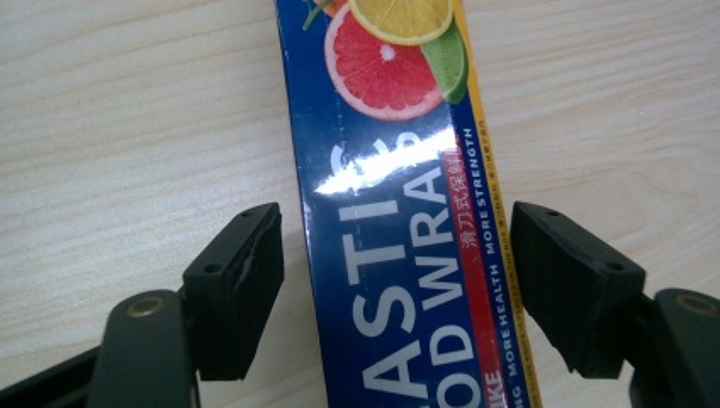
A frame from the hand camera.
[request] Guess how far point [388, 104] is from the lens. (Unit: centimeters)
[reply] 9.1
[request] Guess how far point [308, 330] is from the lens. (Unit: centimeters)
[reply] 13.1
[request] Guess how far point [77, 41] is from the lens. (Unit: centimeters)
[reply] 13.1
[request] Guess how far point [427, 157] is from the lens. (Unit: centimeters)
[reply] 8.9
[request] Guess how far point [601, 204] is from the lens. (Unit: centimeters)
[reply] 15.8
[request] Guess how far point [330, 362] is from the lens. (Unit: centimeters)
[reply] 8.0
